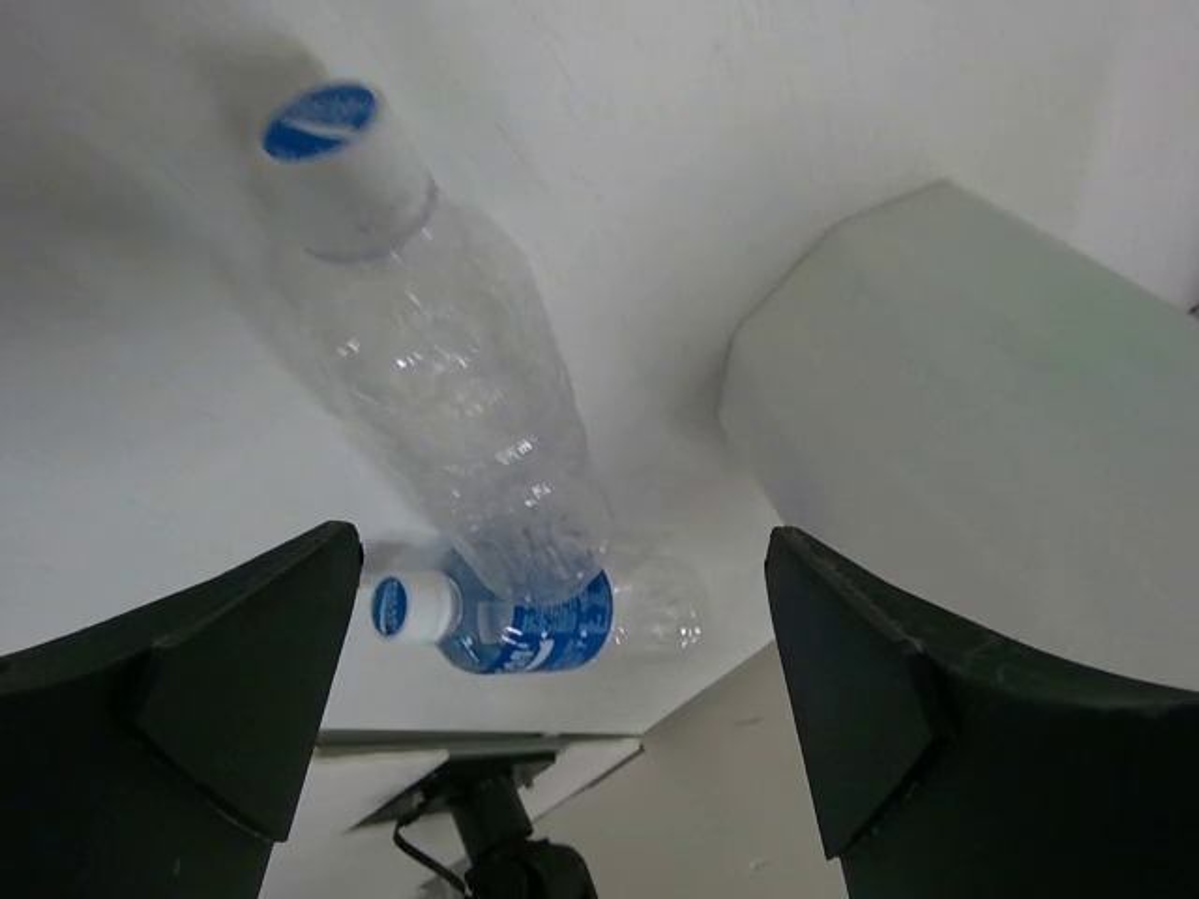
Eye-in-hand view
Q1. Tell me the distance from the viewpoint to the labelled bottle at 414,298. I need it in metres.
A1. Roughly 0.231 m

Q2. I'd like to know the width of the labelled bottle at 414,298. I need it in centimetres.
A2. Roughly 7.6 cm

